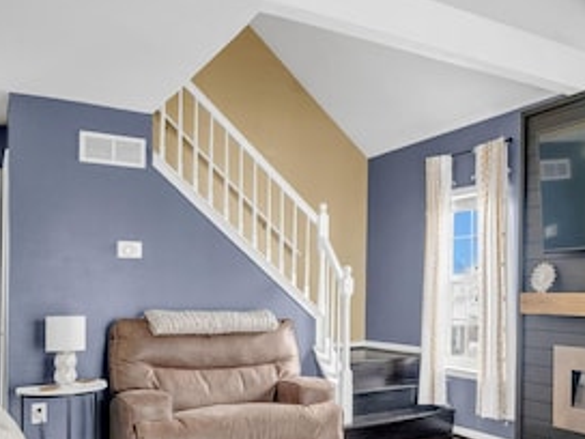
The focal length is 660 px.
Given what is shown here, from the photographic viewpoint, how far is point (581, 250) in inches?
149

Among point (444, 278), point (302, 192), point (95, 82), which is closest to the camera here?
point (95, 82)

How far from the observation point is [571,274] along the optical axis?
3.91 meters

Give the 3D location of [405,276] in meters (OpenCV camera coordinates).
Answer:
(1.05, 0.52, 5.99)

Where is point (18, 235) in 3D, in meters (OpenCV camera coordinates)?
(-1.64, 0.12, 4.51)

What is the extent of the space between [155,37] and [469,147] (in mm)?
2686

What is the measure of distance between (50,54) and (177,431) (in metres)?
2.10

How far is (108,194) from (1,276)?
42.8 inches

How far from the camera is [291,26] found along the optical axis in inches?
239

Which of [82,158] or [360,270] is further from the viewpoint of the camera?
[360,270]

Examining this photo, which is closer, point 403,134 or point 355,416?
point 355,416

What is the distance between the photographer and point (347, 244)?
663 cm

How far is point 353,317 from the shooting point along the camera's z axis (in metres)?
6.53

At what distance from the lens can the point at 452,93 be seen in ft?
16.9

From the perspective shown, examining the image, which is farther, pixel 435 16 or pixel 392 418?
pixel 392 418

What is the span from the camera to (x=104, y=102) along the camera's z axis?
4.74 metres

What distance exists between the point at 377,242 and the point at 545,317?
2.59 m

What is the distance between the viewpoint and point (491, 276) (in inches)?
185

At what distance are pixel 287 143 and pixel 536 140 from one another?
110 inches

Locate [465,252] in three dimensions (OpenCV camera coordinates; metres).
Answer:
(1.45, 0.28, 5.37)

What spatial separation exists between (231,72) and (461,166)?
2.33 m

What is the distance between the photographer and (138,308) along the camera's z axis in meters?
4.75

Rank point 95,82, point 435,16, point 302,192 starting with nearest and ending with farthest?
point 435,16 < point 95,82 < point 302,192
